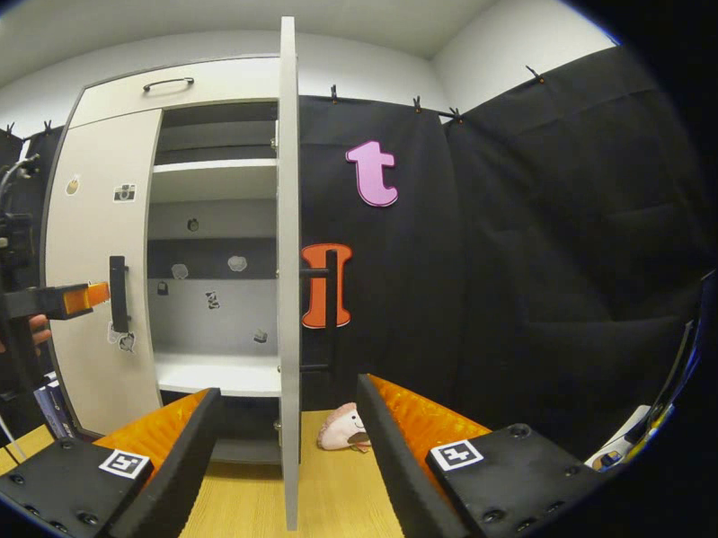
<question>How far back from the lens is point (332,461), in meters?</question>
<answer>0.316 m</answer>
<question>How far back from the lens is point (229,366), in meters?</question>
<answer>0.301 m</answer>
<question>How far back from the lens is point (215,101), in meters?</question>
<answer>0.206 m</answer>
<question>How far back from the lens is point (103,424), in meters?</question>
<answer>0.185 m</answer>
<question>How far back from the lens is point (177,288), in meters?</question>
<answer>0.346 m</answer>
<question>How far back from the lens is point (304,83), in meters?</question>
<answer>0.530 m</answer>
